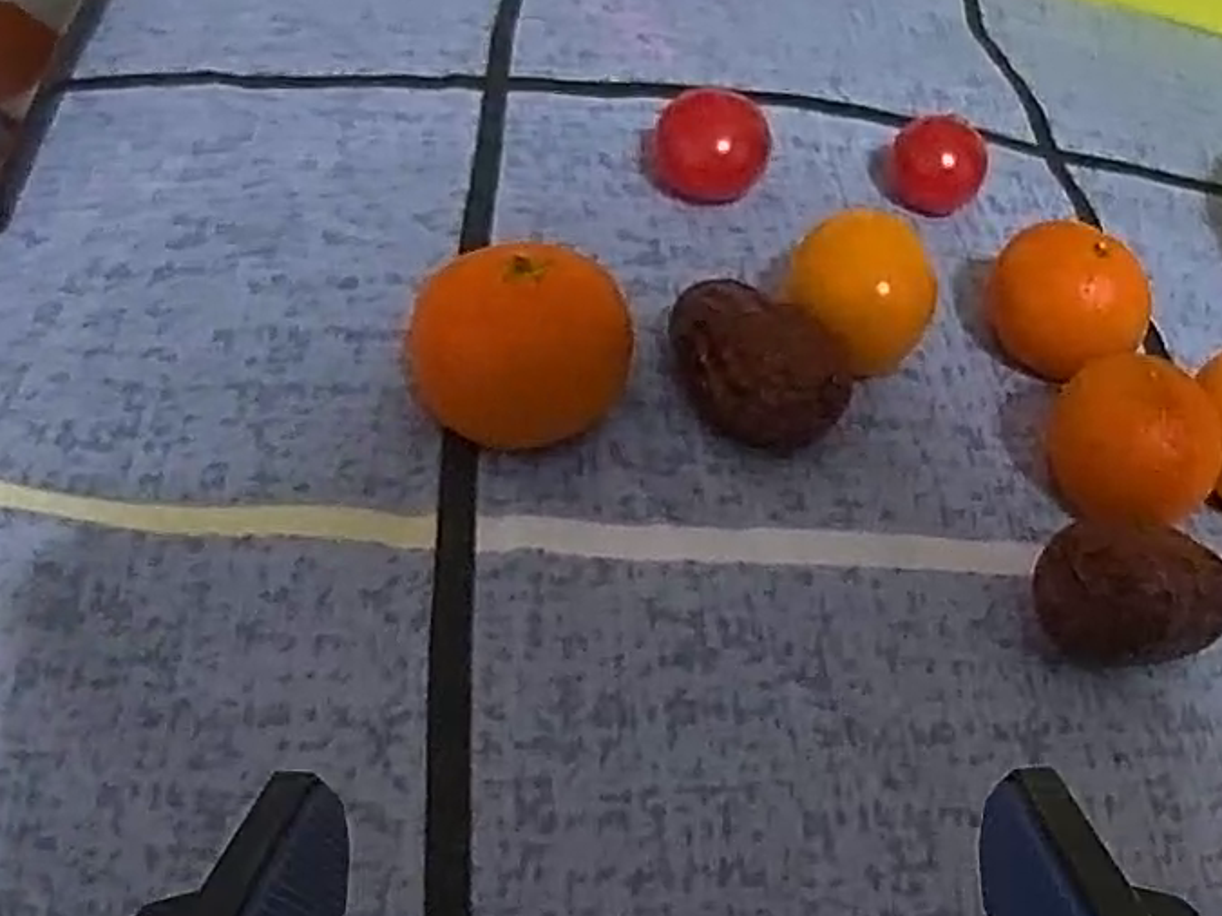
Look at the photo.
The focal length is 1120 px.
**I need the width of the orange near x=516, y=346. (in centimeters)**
Probably around 4.0 centimeters.

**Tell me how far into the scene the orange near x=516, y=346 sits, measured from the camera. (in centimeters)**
It's about 18.7 centimeters away.

